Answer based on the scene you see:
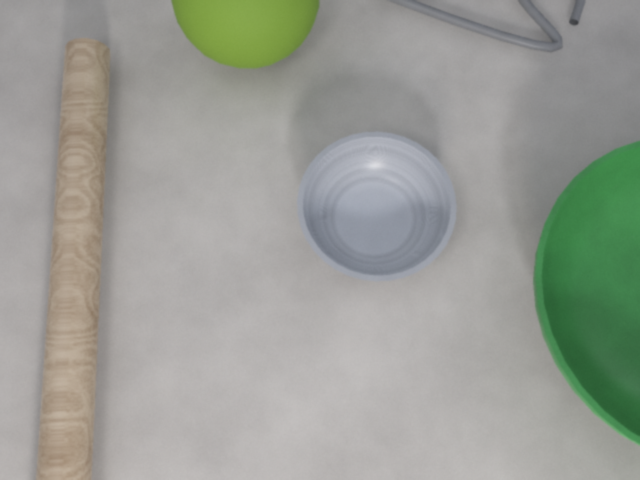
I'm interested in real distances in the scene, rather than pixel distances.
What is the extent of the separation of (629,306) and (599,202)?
57 millimetres

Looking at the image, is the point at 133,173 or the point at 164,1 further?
the point at 164,1

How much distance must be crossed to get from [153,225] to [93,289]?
0.165 ft

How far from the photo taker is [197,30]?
0.36 meters

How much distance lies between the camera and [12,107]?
0.40 m

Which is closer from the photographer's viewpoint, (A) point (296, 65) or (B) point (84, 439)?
(B) point (84, 439)

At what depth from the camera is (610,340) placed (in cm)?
36.1

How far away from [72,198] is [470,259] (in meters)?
0.21

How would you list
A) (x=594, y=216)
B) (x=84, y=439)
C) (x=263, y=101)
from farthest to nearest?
(x=263, y=101)
(x=594, y=216)
(x=84, y=439)

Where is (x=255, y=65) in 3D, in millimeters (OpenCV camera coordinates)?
(-35, -96, 382)

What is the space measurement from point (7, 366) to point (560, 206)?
0.29 meters

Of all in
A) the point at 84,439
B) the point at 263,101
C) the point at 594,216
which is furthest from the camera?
the point at 263,101

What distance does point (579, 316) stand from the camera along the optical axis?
36.2 centimetres

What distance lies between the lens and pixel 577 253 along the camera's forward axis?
0.37 metres

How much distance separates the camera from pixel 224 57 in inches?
14.74

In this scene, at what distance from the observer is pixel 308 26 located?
0.38m

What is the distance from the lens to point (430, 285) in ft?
1.22

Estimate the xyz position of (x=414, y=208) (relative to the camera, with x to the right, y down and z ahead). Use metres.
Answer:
(0.052, -0.017, 0.381)

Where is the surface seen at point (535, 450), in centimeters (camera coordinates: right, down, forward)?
(10.8, 10.5, 34.8)

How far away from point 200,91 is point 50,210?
10.8cm

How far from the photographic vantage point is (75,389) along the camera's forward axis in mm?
332

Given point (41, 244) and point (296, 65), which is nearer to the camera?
point (41, 244)
